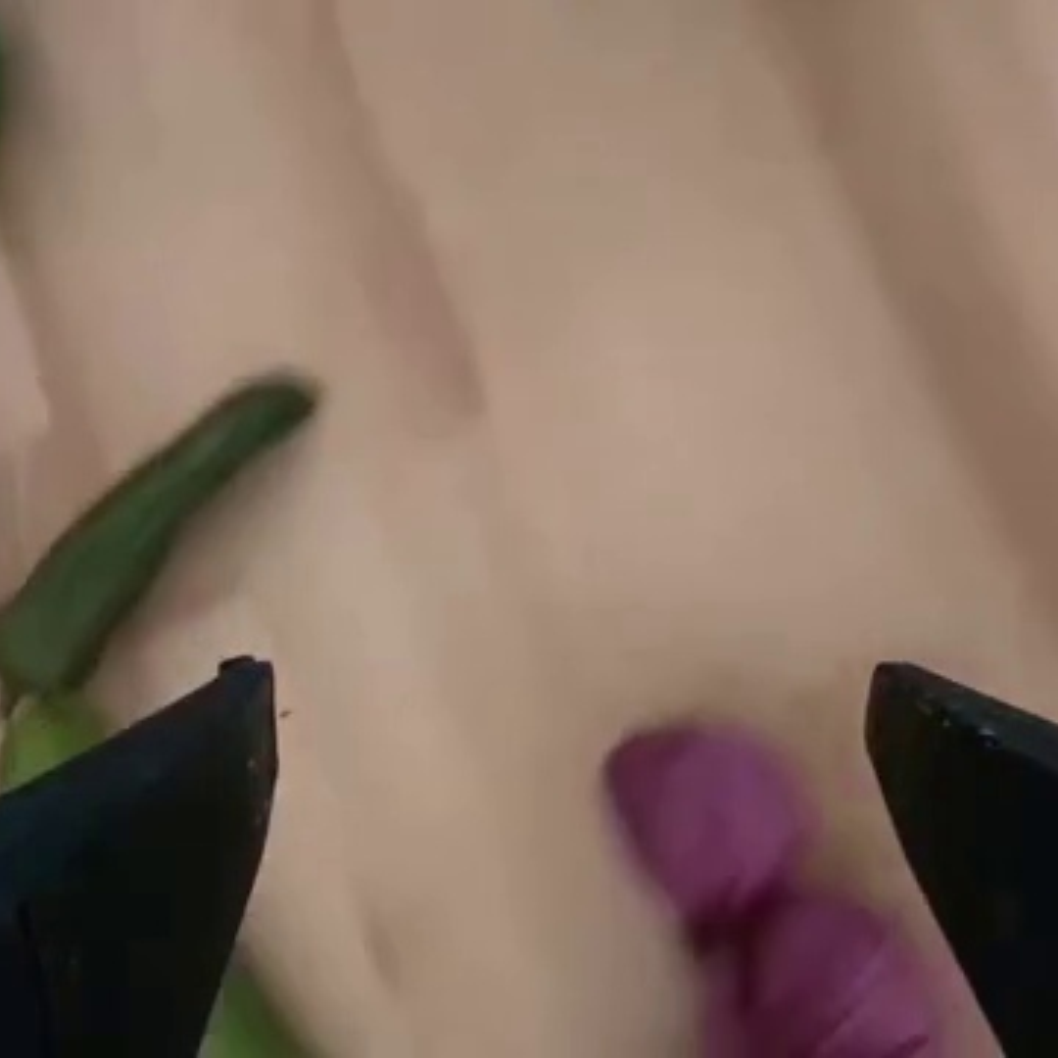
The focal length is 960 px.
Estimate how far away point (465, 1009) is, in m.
0.27
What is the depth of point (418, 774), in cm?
28.1
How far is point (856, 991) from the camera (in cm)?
20.4
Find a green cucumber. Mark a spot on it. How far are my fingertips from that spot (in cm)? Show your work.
Where the fingertips would meet: at (590, 699), depth ~ 10.9 cm
Green cucumber: at (45, 633), depth ~ 28.2 cm
Forward = object depth - fingertip depth = 28.2 - 10.9 = 17.3 cm
Right of the fingertips ~ -14.5 cm
Down from the fingertips ~ 1.0 cm
Distance = sqrt(forward**2 + right**2 + down**2) = sqrt(17.3**2 + (-14.5)**2 + 1.0**2) = 22.6 cm
